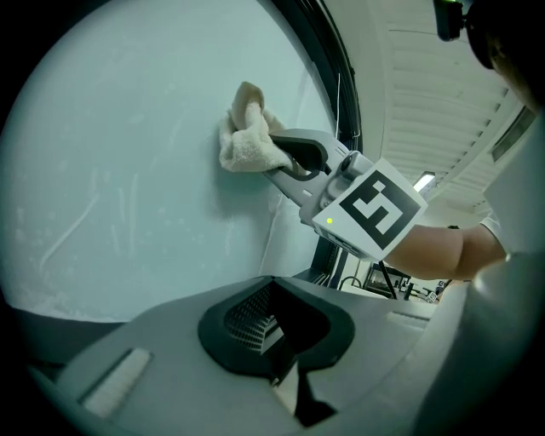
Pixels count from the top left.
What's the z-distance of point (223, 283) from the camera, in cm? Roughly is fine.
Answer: 19
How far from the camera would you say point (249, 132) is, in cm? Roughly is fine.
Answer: 10
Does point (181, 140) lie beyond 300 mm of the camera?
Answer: No.
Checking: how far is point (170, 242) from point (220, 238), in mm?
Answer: 65
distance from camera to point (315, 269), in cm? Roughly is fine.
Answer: 54
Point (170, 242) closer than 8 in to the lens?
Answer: Yes.
